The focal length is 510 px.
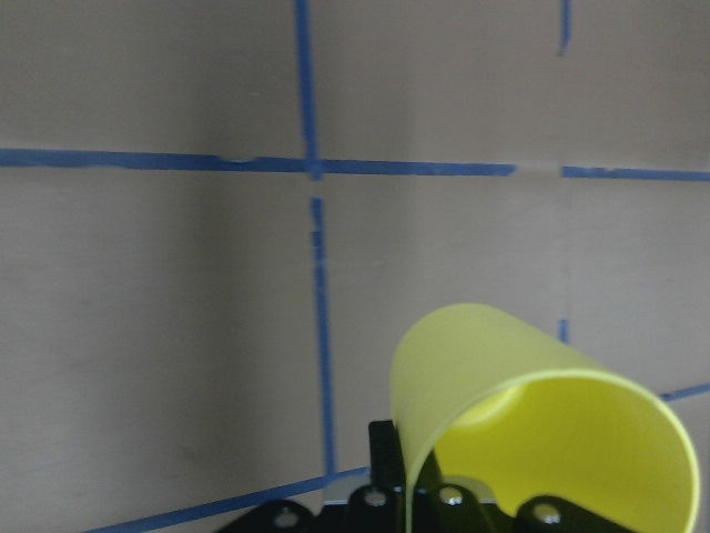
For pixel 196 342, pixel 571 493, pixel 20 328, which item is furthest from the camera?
pixel 196 342

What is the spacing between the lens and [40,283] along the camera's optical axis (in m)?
0.301

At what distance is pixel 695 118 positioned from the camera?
0.539 metres

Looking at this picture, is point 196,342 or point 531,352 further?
point 196,342

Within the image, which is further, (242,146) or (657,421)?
(242,146)

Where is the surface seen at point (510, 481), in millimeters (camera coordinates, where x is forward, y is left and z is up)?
(193, -57, -80)

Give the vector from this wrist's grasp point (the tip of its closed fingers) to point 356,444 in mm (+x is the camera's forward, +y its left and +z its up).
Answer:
(245, 14, -81)

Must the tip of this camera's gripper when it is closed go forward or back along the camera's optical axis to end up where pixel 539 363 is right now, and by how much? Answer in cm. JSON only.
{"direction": "back", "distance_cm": 2.1}

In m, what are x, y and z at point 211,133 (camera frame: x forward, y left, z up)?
(0.332, 0.095, 0.087)

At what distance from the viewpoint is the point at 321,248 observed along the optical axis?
374mm

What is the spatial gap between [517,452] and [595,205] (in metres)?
0.356

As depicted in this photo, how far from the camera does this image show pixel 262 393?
0.368m

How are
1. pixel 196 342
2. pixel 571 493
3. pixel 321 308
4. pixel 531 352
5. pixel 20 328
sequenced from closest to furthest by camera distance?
pixel 531 352, pixel 571 493, pixel 20 328, pixel 196 342, pixel 321 308

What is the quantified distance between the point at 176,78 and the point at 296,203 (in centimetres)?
10.9

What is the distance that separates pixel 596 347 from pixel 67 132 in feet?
1.585

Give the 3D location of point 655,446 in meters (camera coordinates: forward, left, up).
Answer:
(0.154, -0.089, -0.054)

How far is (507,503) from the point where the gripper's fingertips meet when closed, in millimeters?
56

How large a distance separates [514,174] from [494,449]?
293 millimetres

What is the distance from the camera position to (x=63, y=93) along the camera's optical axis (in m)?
0.295

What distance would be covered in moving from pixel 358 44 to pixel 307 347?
0.221 m

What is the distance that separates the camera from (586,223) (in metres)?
0.486

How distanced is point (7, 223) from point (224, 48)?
0.167 meters

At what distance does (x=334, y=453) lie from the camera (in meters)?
0.398

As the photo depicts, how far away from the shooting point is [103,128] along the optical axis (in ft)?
1.004

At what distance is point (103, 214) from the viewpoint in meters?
0.311

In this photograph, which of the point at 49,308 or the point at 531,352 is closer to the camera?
the point at 531,352

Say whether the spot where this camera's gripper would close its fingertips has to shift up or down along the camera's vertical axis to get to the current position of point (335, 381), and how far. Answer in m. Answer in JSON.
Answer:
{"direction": "down", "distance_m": 0.028}
